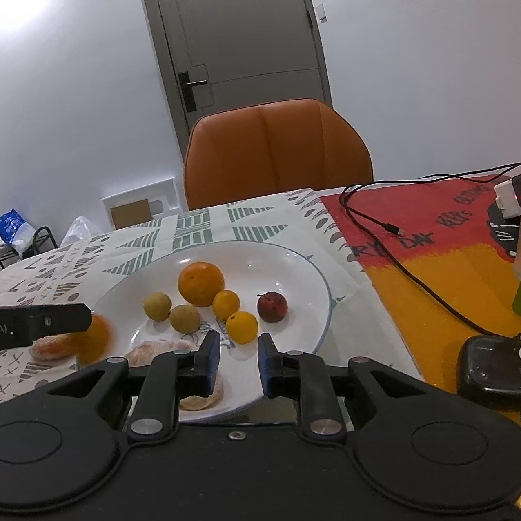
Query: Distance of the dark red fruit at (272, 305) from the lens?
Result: Roughly 241 mm from the viewpoint.
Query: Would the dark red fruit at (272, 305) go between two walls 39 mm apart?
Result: Yes
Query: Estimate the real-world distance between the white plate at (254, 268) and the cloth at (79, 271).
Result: Just about 270 mm.
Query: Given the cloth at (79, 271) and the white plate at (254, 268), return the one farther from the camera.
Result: The cloth.
